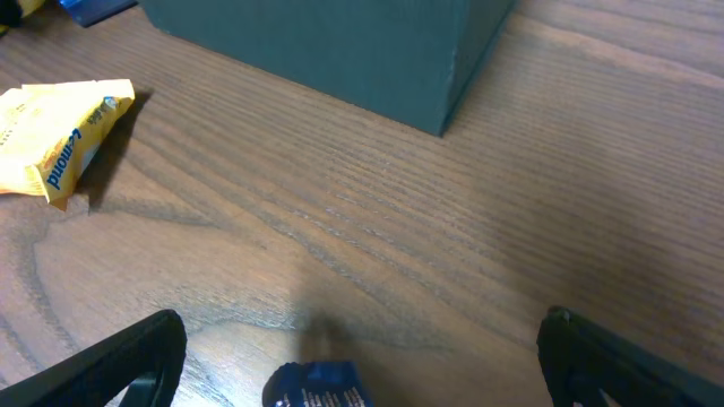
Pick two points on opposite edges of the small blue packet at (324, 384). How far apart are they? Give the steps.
Real size ≈ 3.1 cm
Endpoints: (267, 384), (360, 384)
Size in the image = 360 - 267 = 93 px
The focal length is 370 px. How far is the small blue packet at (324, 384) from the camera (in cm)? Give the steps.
Depth = focal length × real size / size in the image = 370 × 3.1 / 93 = 12.3 cm
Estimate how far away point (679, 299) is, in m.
0.143
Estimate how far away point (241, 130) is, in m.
0.196
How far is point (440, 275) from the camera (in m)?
0.153
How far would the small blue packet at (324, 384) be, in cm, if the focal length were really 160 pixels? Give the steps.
Depth = focal length × real size / size in the image = 160 × 3.1 / 93 = 5.3 cm
